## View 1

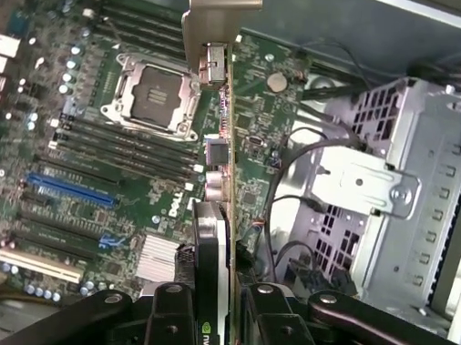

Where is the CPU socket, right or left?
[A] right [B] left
B
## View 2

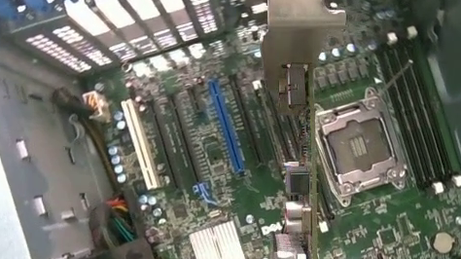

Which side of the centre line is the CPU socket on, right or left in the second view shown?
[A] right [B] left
A
